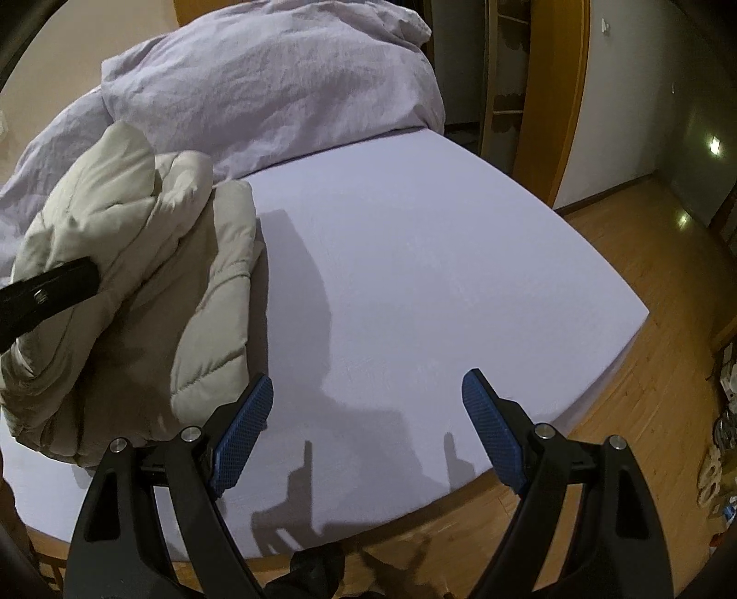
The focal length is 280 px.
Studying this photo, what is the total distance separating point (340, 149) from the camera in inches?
16.26

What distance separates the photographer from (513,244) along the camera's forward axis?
0.242m

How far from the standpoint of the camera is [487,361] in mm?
179

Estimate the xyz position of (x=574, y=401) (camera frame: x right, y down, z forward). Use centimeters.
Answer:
(14.2, 7.1, 14.9)

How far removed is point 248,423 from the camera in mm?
86

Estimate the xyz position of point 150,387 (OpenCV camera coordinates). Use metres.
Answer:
(-0.149, 0.061, 0.144)

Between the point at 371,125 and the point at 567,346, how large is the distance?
0.424 meters

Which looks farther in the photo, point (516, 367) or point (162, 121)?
point (162, 121)

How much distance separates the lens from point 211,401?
0.452 feet

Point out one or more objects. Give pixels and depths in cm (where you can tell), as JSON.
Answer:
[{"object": "sleeve", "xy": [221, 322], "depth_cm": 16.3}, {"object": "wooden floor", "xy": [645, 392]}, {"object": "jacket", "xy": [137, 257]}]

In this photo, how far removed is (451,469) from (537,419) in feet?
0.211

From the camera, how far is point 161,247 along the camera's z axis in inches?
6.47

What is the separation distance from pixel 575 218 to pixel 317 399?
1.691m

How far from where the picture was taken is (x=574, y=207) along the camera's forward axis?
50.04 inches

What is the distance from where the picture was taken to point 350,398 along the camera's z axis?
177mm

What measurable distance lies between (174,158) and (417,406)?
0.915 feet

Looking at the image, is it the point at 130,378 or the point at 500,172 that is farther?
the point at 500,172

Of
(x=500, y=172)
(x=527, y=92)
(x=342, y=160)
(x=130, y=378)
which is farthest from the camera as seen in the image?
(x=527, y=92)
